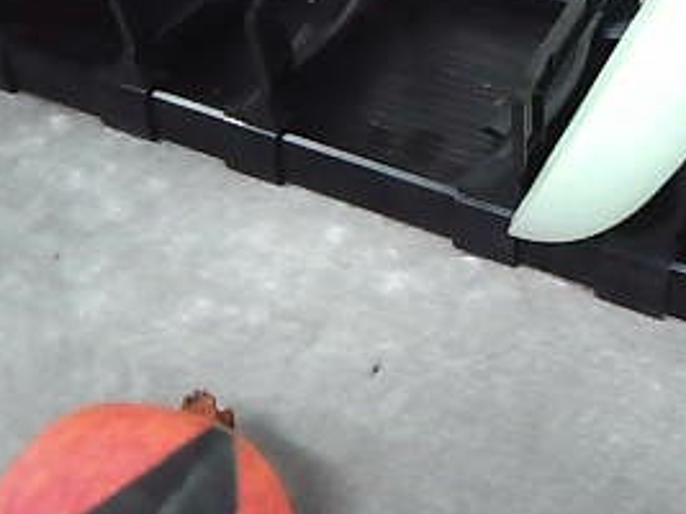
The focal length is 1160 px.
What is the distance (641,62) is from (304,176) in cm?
18.6

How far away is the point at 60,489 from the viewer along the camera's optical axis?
0.277 meters

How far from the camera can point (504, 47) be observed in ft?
1.427

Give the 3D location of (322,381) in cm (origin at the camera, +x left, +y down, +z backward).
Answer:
(0.6, 3.9, -36.7)

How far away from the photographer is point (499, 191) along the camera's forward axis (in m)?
0.371

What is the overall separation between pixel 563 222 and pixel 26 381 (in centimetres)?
18.8

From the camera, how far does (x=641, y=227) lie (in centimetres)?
34.2

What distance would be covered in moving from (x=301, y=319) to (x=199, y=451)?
26.0 cm

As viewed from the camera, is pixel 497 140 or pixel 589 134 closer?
pixel 589 134

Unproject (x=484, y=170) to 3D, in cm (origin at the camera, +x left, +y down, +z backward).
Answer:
(-4.7, -2.9, -38.4)

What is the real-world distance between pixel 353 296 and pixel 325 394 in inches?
1.44

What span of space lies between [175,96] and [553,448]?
0.612ft

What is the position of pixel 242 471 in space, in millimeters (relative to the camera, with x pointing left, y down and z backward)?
(23, 51, -288)

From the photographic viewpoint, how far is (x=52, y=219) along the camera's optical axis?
0.427 meters

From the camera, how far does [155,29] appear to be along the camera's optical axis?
42.9cm

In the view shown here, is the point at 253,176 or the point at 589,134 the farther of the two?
the point at 253,176

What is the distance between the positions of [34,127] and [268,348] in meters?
0.144

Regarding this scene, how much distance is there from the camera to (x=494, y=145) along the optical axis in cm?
40.6

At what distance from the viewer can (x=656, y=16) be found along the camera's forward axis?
0.774 ft

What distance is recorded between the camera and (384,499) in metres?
0.339
